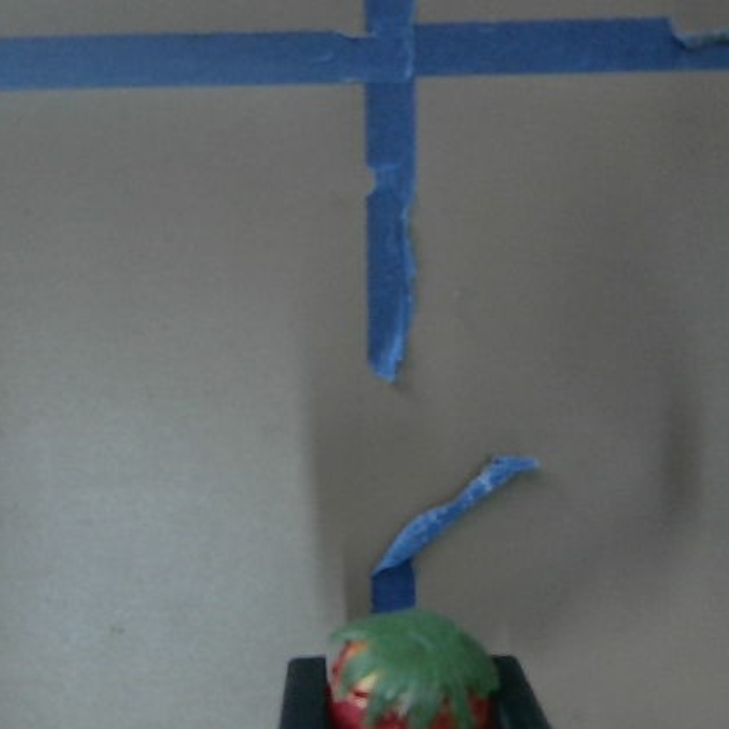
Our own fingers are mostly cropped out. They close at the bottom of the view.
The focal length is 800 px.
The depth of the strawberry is 13.0 cm.
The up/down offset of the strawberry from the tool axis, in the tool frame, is 1.8 cm up.
